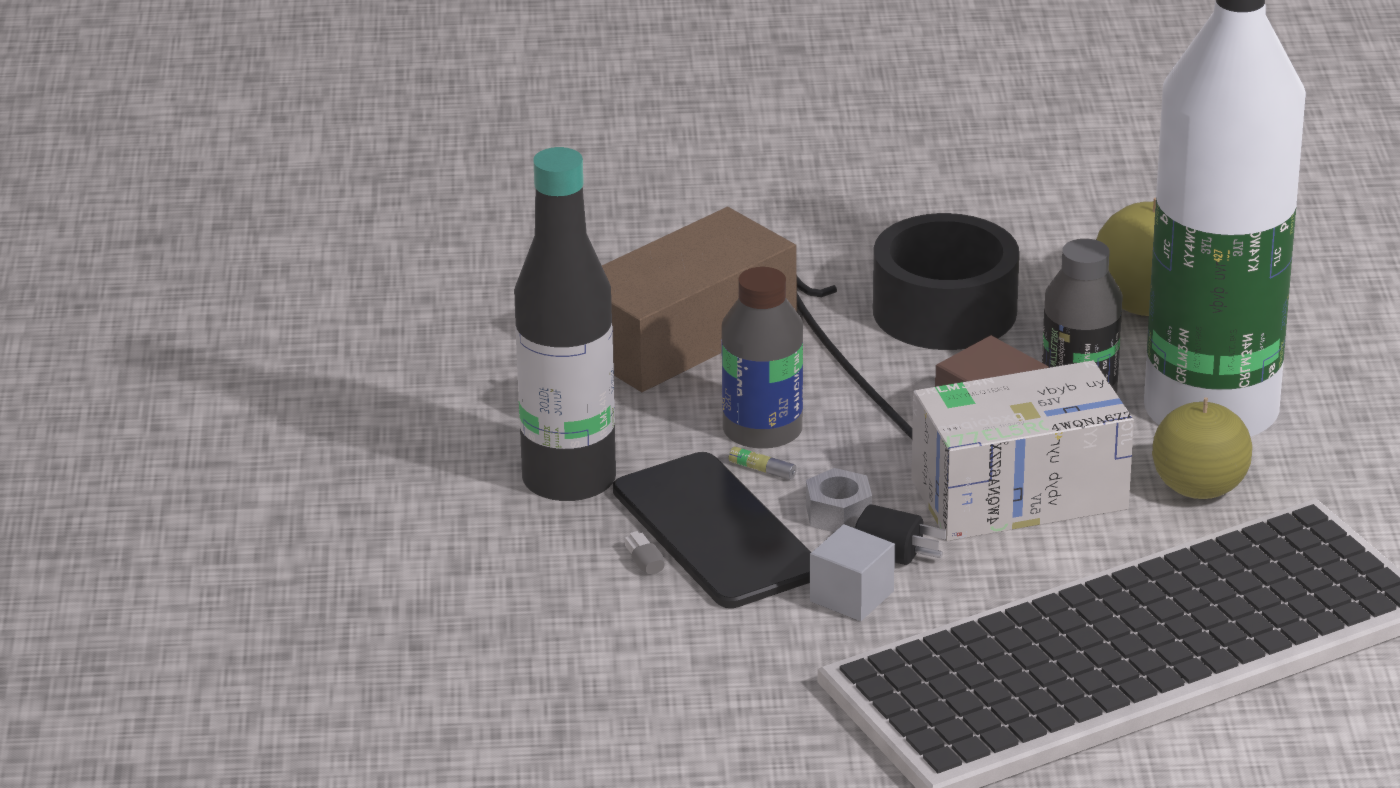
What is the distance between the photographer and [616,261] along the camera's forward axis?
265.3 centimetres

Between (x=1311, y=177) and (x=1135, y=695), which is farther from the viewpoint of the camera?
(x=1311, y=177)

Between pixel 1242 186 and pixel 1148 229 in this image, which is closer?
pixel 1242 186

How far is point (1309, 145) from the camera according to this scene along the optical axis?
2887mm

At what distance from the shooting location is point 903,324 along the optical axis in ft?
8.745

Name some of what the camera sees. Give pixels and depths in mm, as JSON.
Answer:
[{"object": "box", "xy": [686, 293], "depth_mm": 2619}, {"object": "bottle", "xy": [1083, 311], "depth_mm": 2557}]

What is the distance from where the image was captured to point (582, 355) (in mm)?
2466

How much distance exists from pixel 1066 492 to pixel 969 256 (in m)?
0.284

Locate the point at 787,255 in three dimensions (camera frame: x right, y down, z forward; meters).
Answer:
(0.058, -0.092, 2.668)

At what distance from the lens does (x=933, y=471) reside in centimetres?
248.6

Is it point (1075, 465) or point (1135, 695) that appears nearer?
point (1135, 695)

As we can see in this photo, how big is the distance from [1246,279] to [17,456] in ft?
2.595

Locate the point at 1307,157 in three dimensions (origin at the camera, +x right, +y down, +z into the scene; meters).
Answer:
(0.436, -0.170, 2.872)

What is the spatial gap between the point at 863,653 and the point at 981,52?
2.535ft

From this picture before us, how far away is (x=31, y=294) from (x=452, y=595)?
1.529 feet

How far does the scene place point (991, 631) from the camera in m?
2.376

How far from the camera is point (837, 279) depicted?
2.741 metres

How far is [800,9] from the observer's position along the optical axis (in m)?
3.069
